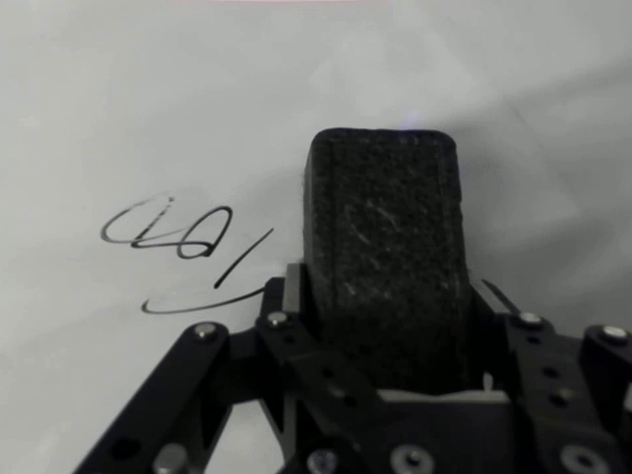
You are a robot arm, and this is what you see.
> What's the 3D distance the black felt eraser located at x=384, y=217 to the spot at pixel x=115, y=186? Use a full sentence.
The actual distance between the black felt eraser located at x=384, y=217 and the spot at pixel x=115, y=186 is close to 3.5 in.
> What's the distance to the black felt eraser located at x=384, y=217 from the camera position? Use a full sentence.
The range from the camera to the black felt eraser located at x=384, y=217 is 5.7 in.
> Which is further into the scene, the spot at pixel x=469, y=105 or the spot at pixel x=10, y=294? Use a full sentence.
Ranking the spot at pixel x=469, y=105 and the spot at pixel x=10, y=294 by depth, the farther comes out as the spot at pixel x=469, y=105.
> how about the spot at pixel x=45, y=405, is it farther than 4 in from the camera
(Y/N)
Y
> Report the depth value at the spot at pixel x=56, y=154. Use a full sentence.
Looking through the camera, the spot at pixel x=56, y=154 is about 5.9 in away.
> how far away is the spot at pixel x=33, y=202 from the camera in this shot
Use a full sentence.
The z-distance from the camera to the spot at pixel x=33, y=202 is 5.7 in.
> I'd like the distance from the camera to the spot at pixel x=189, y=218. Use a full sentence.
The picture puts the spot at pixel x=189, y=218 at a depth of 6.5 in.
> Estimate depth: the spot at pixel x=115, y=186. Use a full sentence.
The camera depth at the spot at pixel x=115, y=186 is 6.2 in.
